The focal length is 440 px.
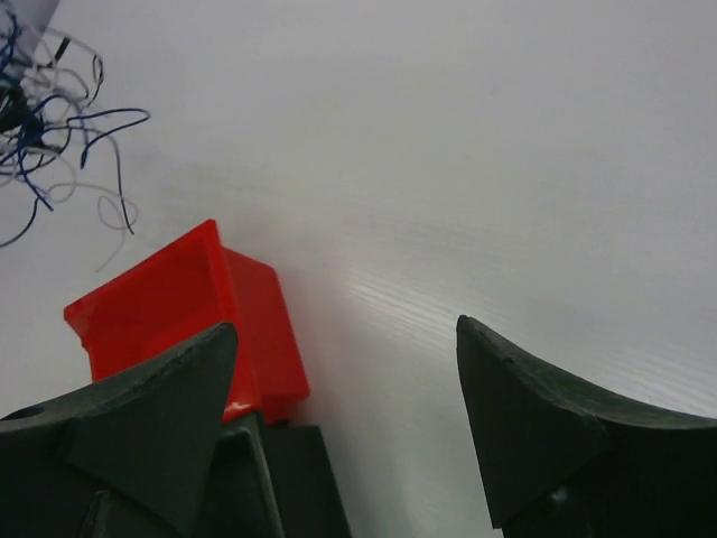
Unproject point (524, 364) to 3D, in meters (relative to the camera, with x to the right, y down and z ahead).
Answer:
(0.037, 0.021, 0.100)

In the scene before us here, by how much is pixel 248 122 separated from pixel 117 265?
185 mm

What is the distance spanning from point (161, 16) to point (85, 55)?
128mm

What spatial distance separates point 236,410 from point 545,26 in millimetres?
320

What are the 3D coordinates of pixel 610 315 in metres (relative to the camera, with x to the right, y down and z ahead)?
(0.138, 0.024, 0.244)

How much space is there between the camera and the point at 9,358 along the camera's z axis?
0.45 meters

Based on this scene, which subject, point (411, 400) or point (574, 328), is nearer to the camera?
point (574, 328)

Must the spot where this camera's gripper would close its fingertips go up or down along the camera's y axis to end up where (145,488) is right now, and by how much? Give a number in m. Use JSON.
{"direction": "down", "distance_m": 0.023}

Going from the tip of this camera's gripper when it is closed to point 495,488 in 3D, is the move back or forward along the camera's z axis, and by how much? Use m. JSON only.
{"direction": "back", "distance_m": 0.043}

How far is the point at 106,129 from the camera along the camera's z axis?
0.49 meters

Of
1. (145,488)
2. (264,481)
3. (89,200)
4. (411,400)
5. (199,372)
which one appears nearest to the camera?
(145,488)

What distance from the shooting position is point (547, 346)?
0.25m

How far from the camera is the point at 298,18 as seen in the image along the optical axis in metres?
0.41

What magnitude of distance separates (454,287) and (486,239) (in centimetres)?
3.7

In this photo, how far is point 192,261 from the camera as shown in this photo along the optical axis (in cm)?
29.7

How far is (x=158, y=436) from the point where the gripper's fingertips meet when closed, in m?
0.07

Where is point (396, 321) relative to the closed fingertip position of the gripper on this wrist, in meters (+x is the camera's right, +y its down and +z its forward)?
(0.029, 0.013, 0.145)

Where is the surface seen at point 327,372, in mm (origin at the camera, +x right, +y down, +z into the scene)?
(-23, 69, 305)

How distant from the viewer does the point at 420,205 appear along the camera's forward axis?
30.8cm

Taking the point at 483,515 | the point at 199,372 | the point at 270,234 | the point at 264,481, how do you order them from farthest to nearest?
the point at 270,234 > the point at 483,515 > the point at 264,481 > the point at 199,372

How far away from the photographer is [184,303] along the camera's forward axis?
34.1 centimetres

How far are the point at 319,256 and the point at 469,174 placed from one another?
0.400ft

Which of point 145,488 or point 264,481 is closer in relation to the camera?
point 145,488

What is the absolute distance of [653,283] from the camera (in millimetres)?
239

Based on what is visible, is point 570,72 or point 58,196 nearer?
point 570,72

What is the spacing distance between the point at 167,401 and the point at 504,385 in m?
0.07

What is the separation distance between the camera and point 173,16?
1.621ft
